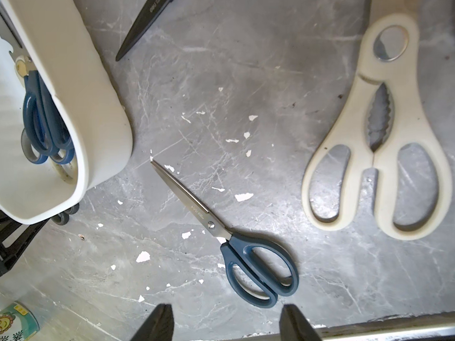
How far left/right must the TCP travel to sit in line with the slim dark-blue-handled steel scissors near column 236, row 249 in cm?
Right 1.4 cm.
How far left/right must the TCP travel to sit in line with the black scissors near column 161, row 2 in cm?
Left 4.4 cm.
Is the slim dark-blue-handled steel scissors near column 236, row 249 beyond where the jaws end up after a 6.1 cm advance along their pointing direction?
Yes.
distance from camera to the black scissors near column 161, row 2 in cm?
About 15.9 cm.
